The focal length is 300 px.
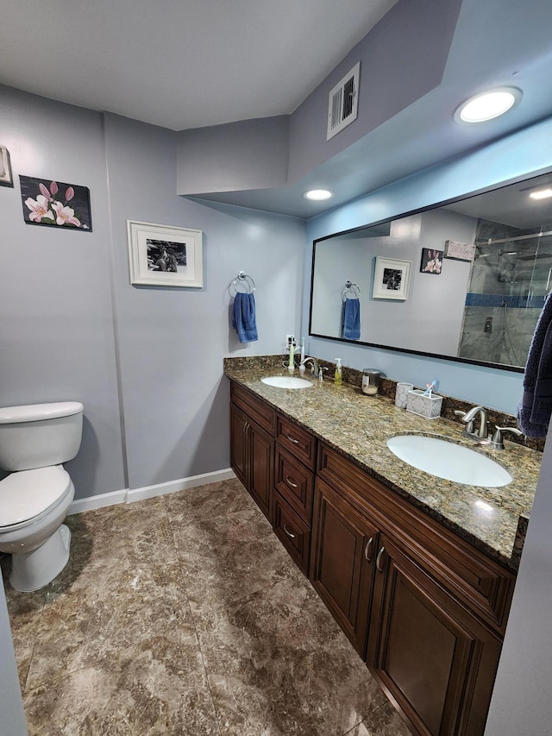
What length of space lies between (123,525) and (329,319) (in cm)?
196

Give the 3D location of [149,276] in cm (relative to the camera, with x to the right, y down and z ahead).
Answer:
(-81, -58, 193)

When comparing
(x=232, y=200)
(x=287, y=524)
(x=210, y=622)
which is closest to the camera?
(x=210, y=622)

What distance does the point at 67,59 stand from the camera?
52.2 inches

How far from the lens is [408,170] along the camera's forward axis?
1.49m

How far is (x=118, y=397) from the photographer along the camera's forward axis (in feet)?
6.66

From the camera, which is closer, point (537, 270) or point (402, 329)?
point (537, 270)

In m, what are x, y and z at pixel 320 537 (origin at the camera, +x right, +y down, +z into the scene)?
(0.20, 0.77, 1.36)

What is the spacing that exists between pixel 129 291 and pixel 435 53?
5.84 ft

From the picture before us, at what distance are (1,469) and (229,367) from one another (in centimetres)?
148

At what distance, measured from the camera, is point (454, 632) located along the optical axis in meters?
0.80

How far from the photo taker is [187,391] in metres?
2.21

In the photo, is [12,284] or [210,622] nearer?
[210,622]

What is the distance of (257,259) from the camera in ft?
7.39

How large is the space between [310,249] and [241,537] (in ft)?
6.88

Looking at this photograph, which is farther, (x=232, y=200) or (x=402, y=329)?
(x=232, y=200)

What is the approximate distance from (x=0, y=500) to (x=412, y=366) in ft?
7.06

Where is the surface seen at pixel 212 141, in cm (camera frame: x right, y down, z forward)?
(-38, -135, 180)

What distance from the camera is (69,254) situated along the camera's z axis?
1761mm

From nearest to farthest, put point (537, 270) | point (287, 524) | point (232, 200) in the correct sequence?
1. point (537, 270)
2. point (287, 524)
3. point (232, 200)

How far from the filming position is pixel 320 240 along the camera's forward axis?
7.36ft

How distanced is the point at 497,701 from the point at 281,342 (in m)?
2.12

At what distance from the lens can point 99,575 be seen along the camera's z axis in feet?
5.14
